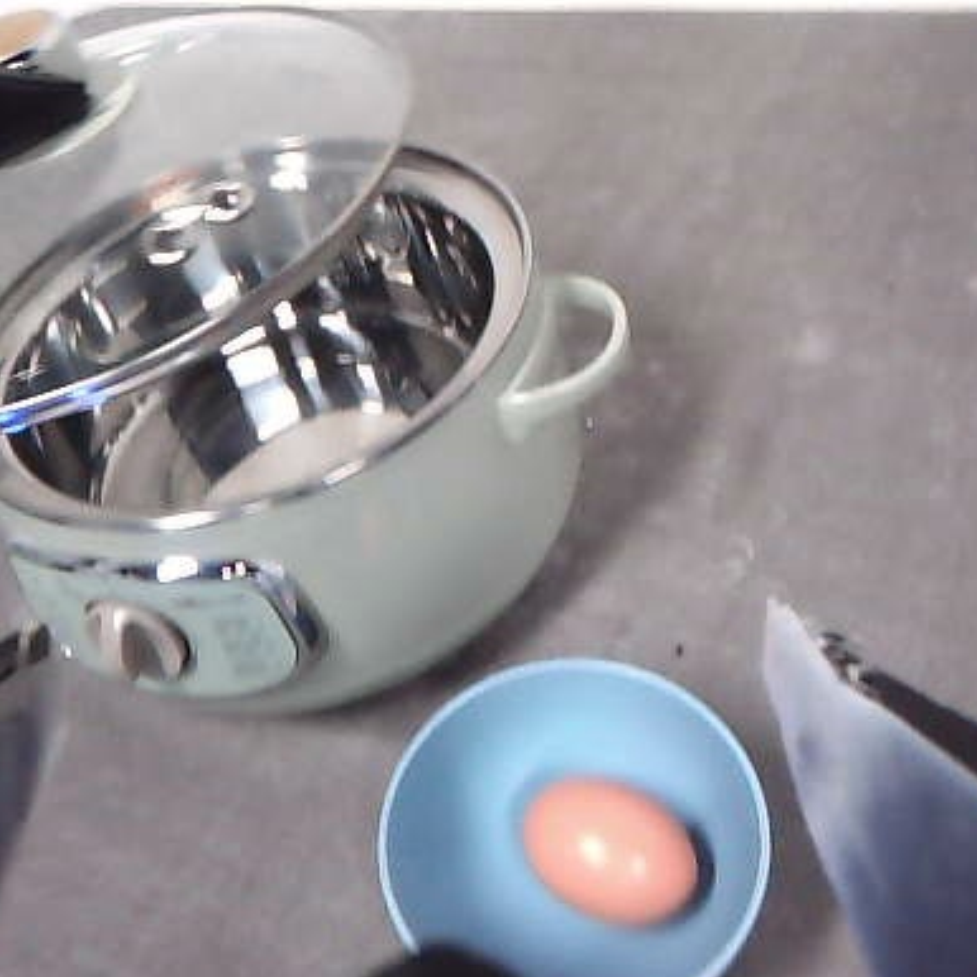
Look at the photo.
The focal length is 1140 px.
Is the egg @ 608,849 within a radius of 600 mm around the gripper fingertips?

yes

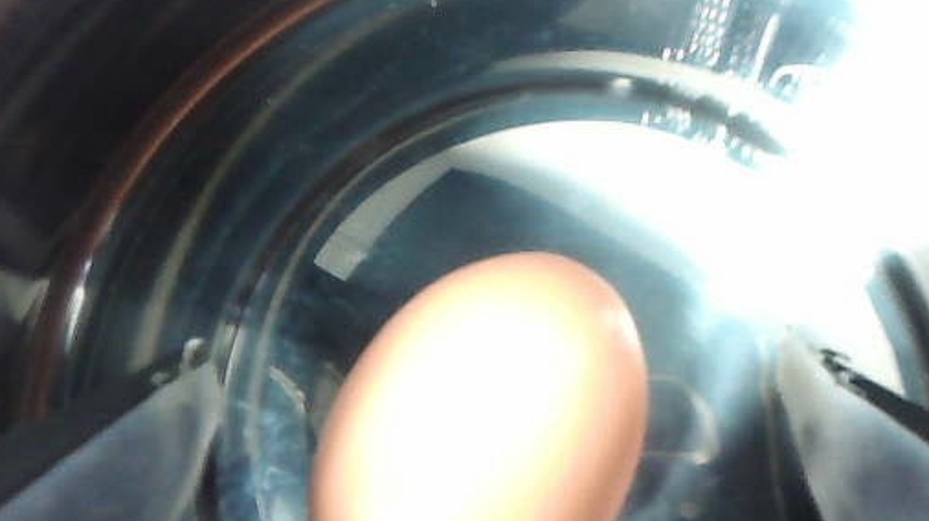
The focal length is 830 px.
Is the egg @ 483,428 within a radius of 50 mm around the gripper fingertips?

yes

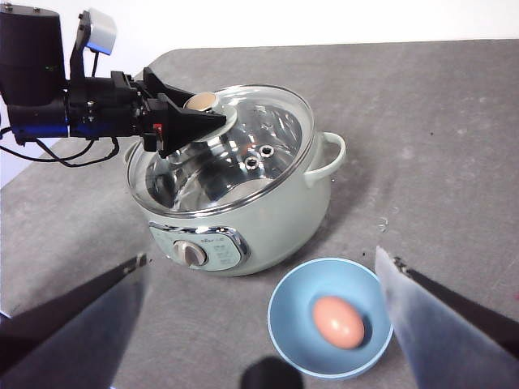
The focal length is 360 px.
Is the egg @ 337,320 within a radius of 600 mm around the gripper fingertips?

yes

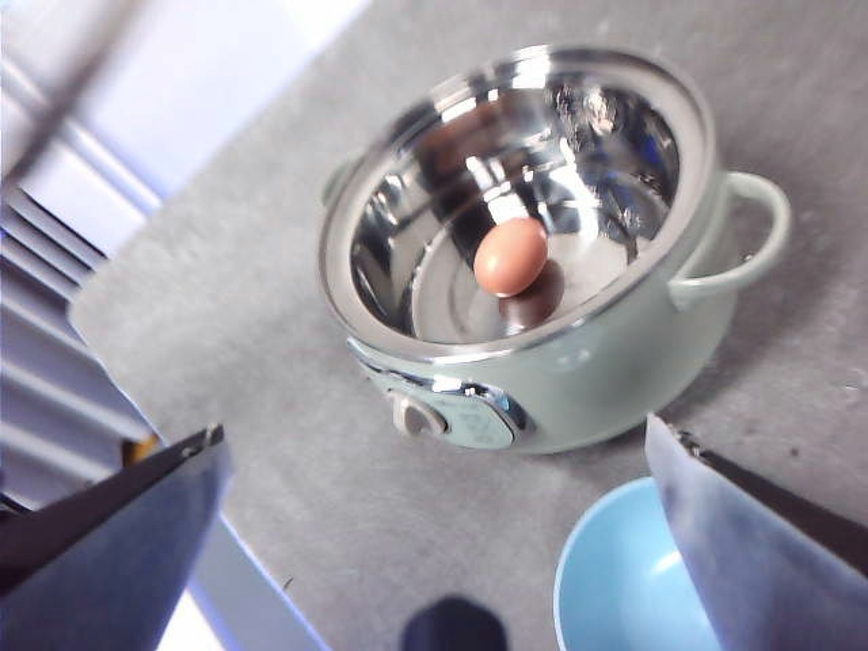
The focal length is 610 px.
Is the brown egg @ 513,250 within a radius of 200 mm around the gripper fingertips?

no

